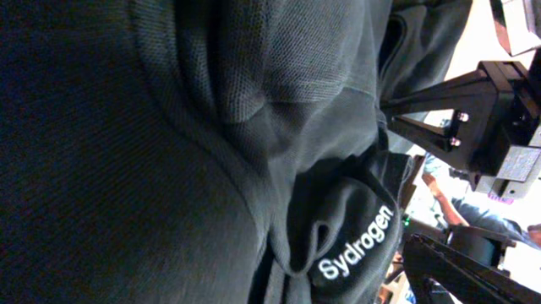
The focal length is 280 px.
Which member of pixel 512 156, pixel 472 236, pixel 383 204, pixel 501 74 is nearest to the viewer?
pixel 383 204

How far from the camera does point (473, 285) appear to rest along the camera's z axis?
0.07 metres

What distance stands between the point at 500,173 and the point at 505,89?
5.4 centimetres

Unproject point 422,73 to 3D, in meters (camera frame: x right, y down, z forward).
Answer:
(0.141, -0.075, 0.257)

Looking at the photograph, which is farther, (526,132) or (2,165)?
(526,132)

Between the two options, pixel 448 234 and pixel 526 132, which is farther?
pixel 448 234

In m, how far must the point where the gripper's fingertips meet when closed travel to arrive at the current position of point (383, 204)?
0.08

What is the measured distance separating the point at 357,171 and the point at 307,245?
64 mm

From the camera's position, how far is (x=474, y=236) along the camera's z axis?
1.277 feet

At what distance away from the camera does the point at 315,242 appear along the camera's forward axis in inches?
4.74

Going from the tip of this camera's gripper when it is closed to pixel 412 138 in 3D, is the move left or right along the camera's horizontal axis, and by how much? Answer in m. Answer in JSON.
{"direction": "right", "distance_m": 0.115}

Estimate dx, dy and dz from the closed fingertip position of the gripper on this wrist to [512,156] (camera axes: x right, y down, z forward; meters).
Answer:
(0.149, -0.031, 0.072)

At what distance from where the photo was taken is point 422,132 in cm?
21.9

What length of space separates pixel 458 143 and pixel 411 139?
0.03 metres

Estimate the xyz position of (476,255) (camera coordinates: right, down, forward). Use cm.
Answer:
(28.3, 14.4, 37.7)

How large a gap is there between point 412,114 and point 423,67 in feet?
0.18

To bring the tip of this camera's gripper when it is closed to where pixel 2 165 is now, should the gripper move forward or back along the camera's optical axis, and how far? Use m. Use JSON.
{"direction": "back", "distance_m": 0.042}

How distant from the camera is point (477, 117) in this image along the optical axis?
0.611 feet

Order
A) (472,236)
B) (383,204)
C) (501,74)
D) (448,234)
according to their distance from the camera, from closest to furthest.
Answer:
(383,204), (501,74), (472,236), (448,234)

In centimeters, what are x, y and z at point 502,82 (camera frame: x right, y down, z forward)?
(15.4, -4.7, 18.1)

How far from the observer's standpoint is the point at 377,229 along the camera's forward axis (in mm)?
135

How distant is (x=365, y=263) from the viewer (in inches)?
4.93

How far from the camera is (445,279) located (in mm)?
73

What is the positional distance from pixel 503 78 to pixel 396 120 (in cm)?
7.3

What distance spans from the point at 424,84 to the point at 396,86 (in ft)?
0.10

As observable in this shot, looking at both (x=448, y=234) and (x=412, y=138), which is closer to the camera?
(x=412, y=138)

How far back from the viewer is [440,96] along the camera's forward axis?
7.75 inches
